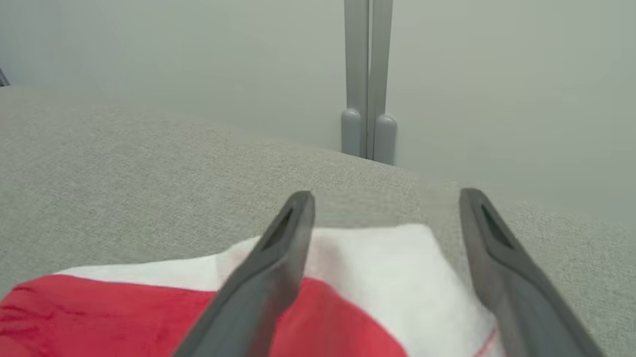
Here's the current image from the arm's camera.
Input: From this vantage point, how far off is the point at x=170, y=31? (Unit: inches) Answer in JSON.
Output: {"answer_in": 29.1}
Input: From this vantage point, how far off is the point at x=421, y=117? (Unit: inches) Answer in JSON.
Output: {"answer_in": 24.5}
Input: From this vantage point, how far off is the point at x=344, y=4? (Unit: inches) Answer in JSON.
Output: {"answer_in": 22.1}
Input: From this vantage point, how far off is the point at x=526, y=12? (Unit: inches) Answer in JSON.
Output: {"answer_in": 17.8}
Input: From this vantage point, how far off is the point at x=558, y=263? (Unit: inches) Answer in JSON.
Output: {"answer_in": 9.7}
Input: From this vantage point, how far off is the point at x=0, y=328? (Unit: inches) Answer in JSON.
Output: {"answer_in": 8.2}
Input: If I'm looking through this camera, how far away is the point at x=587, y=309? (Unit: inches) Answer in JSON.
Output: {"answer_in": 8.5}
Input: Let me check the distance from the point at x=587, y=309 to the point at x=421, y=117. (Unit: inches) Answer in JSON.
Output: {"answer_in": 17.7}
